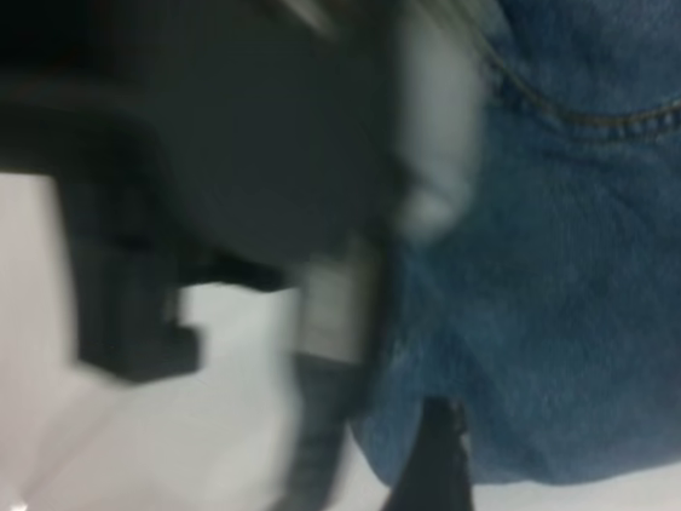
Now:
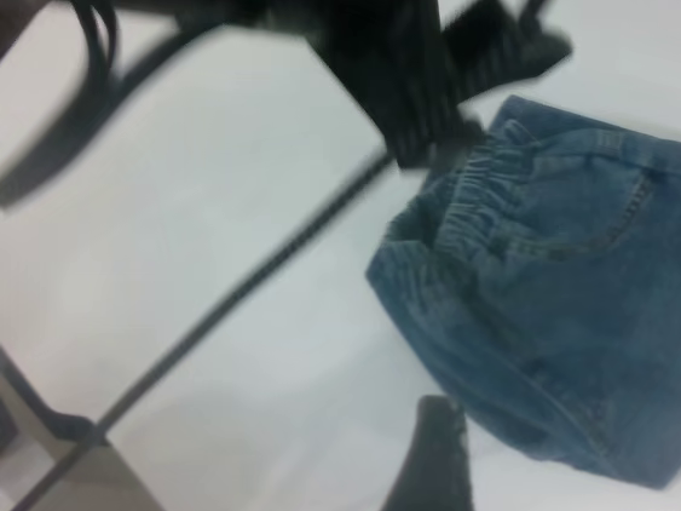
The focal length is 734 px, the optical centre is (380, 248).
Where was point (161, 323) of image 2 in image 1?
[48, 317]
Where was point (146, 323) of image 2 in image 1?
[33, 317]
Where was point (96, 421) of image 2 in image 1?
out of view
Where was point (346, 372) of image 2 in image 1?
[277, 390]
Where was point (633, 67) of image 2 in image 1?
out of view
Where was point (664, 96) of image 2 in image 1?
out of view
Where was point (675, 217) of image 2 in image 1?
out of view
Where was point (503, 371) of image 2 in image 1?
[496, 418]
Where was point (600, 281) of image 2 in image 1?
[669, 242]
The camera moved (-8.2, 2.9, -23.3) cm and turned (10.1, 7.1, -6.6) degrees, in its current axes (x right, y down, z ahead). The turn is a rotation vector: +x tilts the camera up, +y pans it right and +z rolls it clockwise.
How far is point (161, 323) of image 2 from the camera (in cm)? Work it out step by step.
Match in image 1: (48, 317)
Lens distortion: small
With the camera's turn undone = (48, 317) rotated by (-10.1, -7.1, 6.6) degrees = (-95, 412)
Shift in x = -95 - 161 = -256 px
Pixels from centre = -95 - 380 = -475 px
Depth = (focal length · move right - pixels from centre · move ahead) / shift = (734 · (-8.2) - (-475) · (-23.3)) / (-256) = (-6018.8 - 11067.5) / (-256) = -17086.3 / (-256) = 66.7 cm
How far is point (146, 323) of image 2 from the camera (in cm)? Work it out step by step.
Match in image 1: (33, 317)
Lens distortion: small
With the camera's turn undone = (33, 317) rotated by (-10.1, -7.1, 6.6) degrees = (-113, 410)
Shift in x = -113 - 146 = -259 px
Pixels from centre = -113 - 380 = -493 px
Depth = (focal length · move right - pixels from centre · move ahead) / shift = (734 · (-8.2) - (-493) · (-23.3)) / (-259) = (-6018.8 - 11486.9) / (-259) = -17505.7 / (-259) = 67.6 cm
